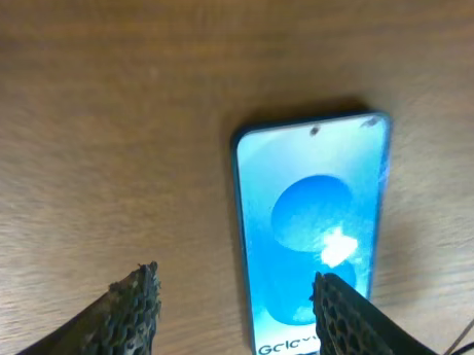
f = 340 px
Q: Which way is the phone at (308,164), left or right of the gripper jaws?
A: right
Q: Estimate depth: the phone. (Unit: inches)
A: 5.7 inches
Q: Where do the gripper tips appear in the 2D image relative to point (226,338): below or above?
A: above
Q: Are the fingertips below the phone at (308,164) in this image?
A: yes
